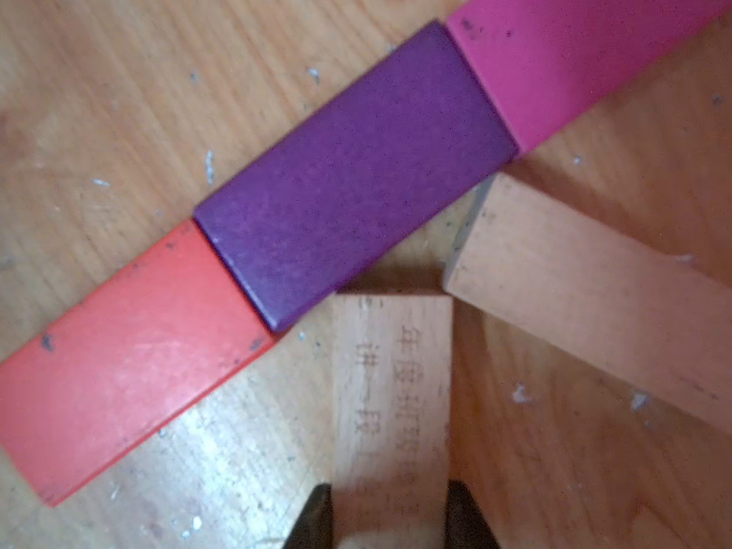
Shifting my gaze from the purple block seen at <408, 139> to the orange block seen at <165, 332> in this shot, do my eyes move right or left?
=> Left
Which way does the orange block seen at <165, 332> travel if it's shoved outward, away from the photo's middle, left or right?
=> Left
